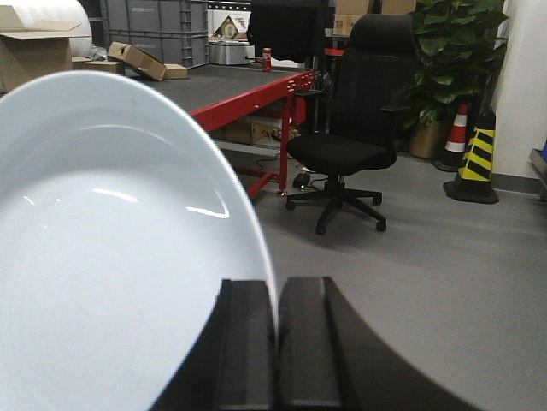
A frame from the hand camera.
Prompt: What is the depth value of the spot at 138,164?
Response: 0.6 ft

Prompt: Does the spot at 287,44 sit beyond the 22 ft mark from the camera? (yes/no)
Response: No

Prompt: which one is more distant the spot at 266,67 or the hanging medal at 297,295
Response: This photo doesn't show any hanging medal.

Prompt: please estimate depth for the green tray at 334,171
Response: I can't spot any green tray.

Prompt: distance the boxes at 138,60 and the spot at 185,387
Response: 7.5 ft

